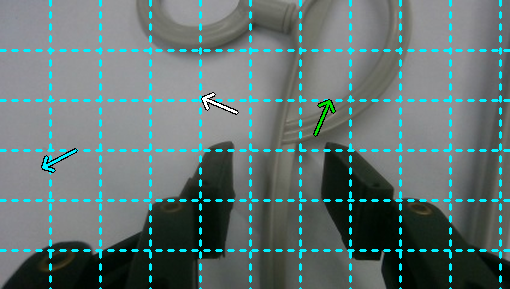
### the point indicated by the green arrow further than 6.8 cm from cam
yes

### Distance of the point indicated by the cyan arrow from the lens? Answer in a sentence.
The camera is 11.4 cm from the point indicated by the cyan arrow.

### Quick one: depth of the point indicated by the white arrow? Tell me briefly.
12.4 cm or so.

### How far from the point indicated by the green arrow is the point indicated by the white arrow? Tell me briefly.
Looks like 5.9 cm.

